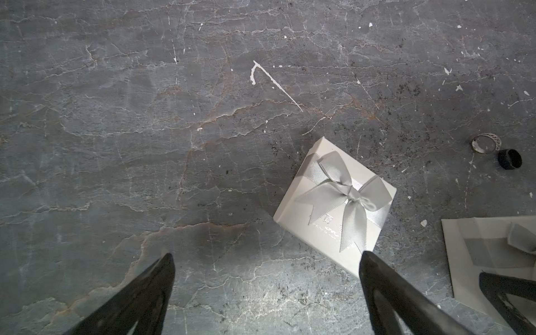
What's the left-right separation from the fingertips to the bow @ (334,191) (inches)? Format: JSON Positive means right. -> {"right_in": 2.0}
